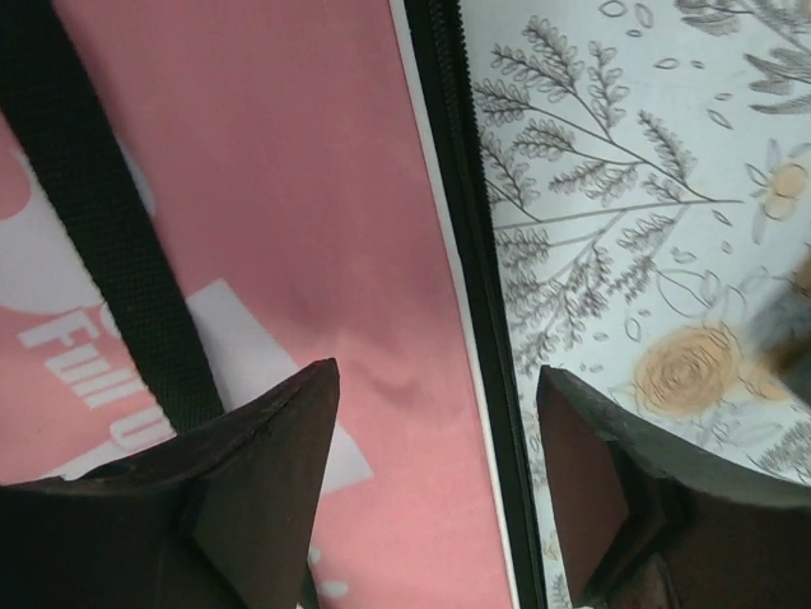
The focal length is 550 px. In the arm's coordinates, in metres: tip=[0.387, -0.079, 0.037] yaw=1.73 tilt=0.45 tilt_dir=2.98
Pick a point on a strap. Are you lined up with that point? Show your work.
Strap: at (14, 37)
Spot straight below the gripper: (428, 351)
Offset right in the image ≈ -0.084 m
Offset up in the image ≈ 0.083 m
Image right, in the arm's axes = (cos(yaw), sin(yaw)) = (cos(1.73), sin(1.73)) = (-0.159, 0.987)
Image up, in the arm's axes = (-sin(yaw), cos(yaw)) = (-0.987, -0.159)
Move = offset right · image right + offset up · image up = -0.084 · (-0.159, 0.987) + 0.083 · (-0.987, -0.159) = (-0.069, -0.096) m
Goal = tip + move = (0.387, -0.079) + (-0.069, -0.096) = (0.318, -0.175) m
Distance to move = √((-0.069)² + (-0.096)²) = 0.118 m
Lined up (within 0.02 m)? 0.118 ≥ 0.02, so no
